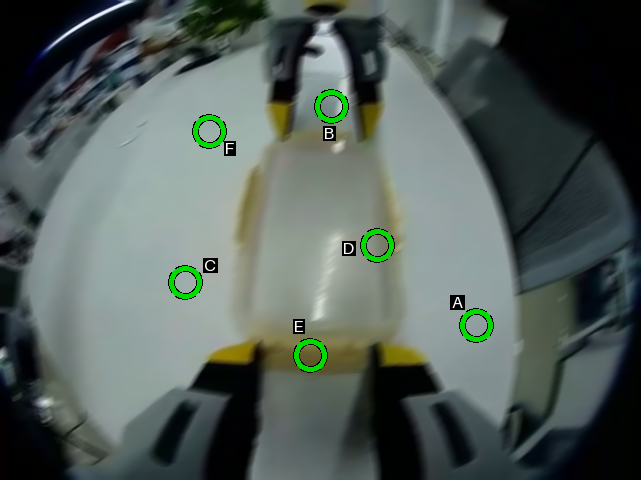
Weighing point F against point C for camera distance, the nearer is point C.
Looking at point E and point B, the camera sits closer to point E.
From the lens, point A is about 12.2cm away.
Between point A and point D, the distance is 10.4cm.
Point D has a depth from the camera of 14.8cm.
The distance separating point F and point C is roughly 19.7cm.
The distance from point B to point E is 27.0cm.
